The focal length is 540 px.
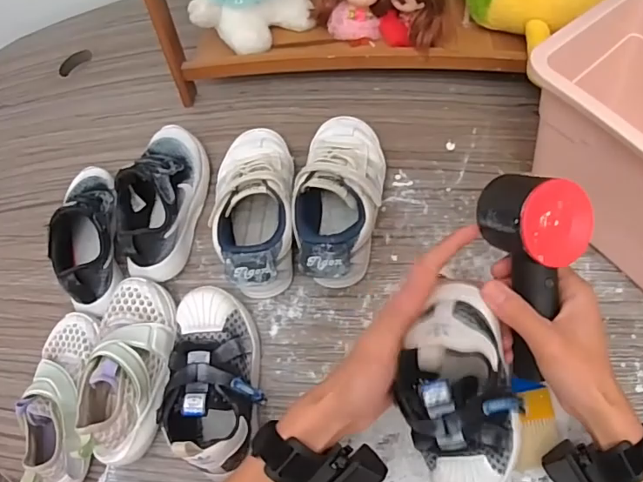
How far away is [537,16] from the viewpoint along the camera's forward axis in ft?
1.697

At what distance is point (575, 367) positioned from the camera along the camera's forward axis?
32.9 cm

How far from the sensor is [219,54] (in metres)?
0.625

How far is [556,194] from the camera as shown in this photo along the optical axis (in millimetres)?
330

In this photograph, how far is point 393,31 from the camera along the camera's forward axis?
57.7 cm

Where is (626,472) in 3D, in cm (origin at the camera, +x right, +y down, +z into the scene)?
(22.2, 16.3, 31.7)

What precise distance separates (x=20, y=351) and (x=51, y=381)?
11.6cm

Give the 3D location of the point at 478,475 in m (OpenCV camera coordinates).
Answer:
(0.118, 0.175, 0.364)

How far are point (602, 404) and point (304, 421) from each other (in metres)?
0.210

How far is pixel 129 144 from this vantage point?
0.641 meters

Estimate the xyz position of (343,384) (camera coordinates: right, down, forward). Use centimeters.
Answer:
(1.3, 8.9, 32.4)

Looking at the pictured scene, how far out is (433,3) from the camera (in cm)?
53.1

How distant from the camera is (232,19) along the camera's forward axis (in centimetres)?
58.6

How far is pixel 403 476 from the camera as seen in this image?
16.10 inches
